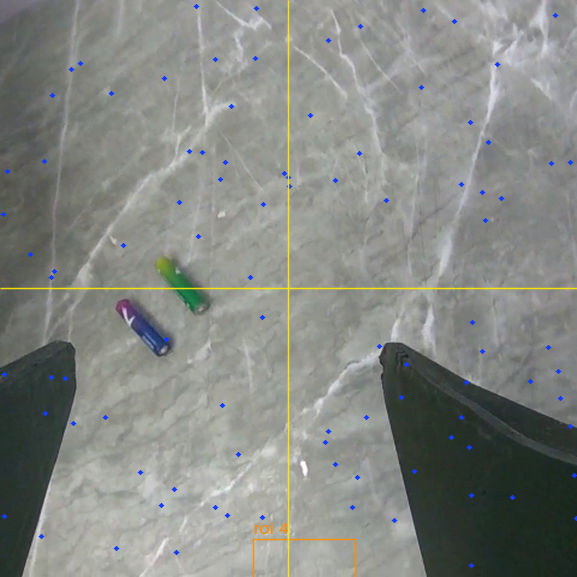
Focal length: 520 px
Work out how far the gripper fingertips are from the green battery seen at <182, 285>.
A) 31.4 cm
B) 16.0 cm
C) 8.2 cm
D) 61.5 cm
B) 16.0 cm
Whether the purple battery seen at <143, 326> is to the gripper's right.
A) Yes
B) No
B) No
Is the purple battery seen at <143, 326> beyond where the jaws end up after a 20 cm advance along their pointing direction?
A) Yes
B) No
B) No
